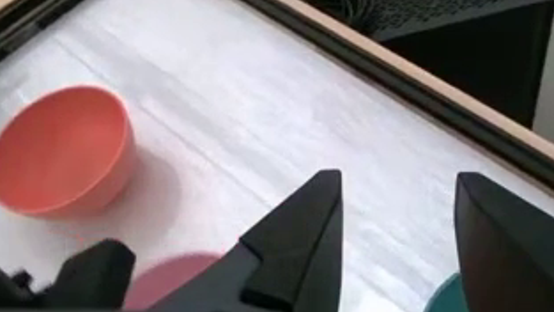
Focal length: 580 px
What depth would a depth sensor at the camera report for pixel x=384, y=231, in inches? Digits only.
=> 21.1
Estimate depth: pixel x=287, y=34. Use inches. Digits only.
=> 27.8
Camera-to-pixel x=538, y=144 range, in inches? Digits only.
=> 21.1
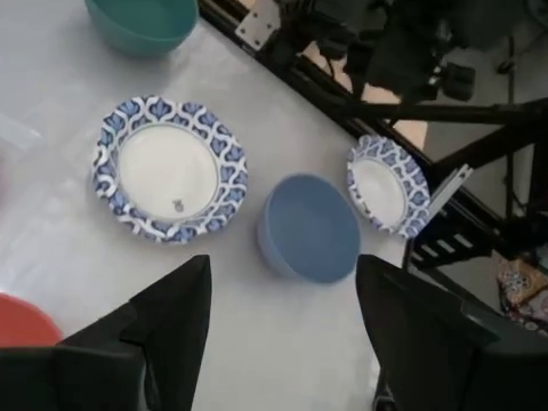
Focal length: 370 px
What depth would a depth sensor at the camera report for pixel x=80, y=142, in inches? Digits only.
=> 16.9
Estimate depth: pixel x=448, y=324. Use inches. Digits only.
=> 2.6
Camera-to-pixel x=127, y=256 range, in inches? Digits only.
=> 16.1
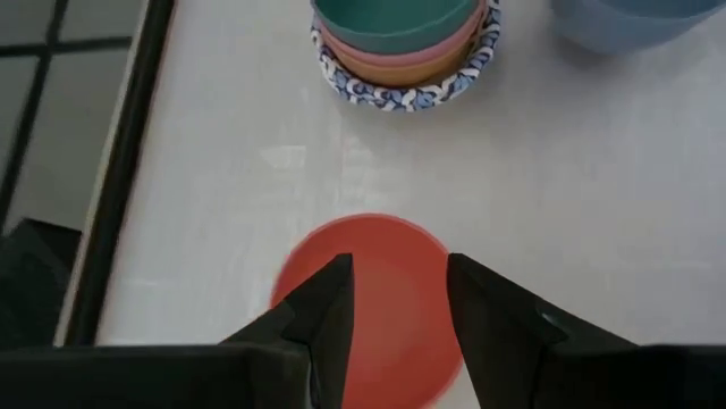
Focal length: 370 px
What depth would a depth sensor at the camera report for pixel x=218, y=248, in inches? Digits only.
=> 14.6
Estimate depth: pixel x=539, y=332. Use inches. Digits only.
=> 2.4
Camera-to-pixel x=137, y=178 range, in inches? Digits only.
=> 16.3
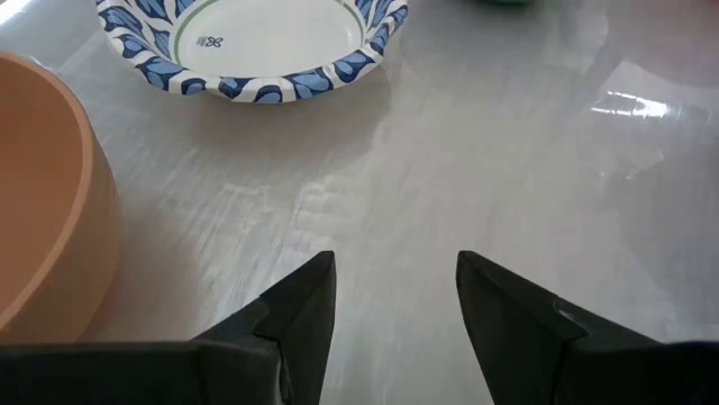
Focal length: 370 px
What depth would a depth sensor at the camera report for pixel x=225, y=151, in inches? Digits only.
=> 9.0
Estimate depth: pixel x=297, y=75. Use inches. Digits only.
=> 8.0
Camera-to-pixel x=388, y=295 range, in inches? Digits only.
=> 7.5
